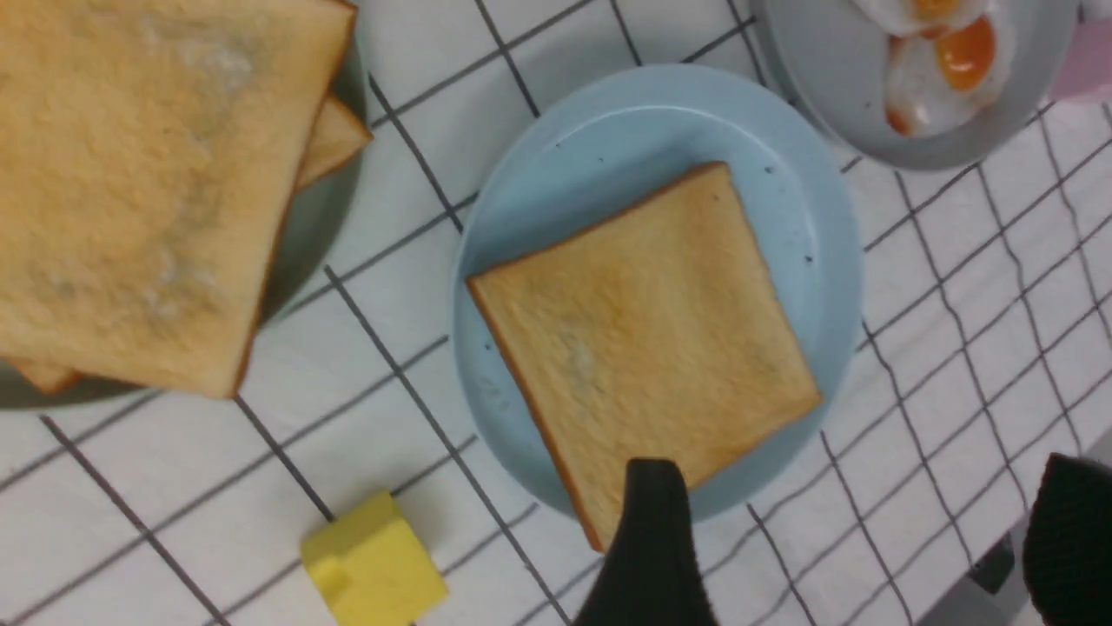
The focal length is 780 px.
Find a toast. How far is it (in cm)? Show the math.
Position in the image: (635, 318)
Endpoints: (597, 226), (714, 473)
Size in pixels = √((714 - 597)² + (473 - 226)²) = 273 px
Physical size ≈ 10.9 cm
Distance = focal length × physical size / size in pixels = 780 × 10.9 / 273 = 31.1 cm
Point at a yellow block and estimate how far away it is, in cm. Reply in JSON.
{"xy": [365, 557], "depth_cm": 25.4}
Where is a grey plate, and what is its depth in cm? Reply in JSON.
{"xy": [824, 44], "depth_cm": 33.9}
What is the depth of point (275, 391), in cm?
26.8
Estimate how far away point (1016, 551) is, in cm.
57.7
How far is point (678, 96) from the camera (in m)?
0.306
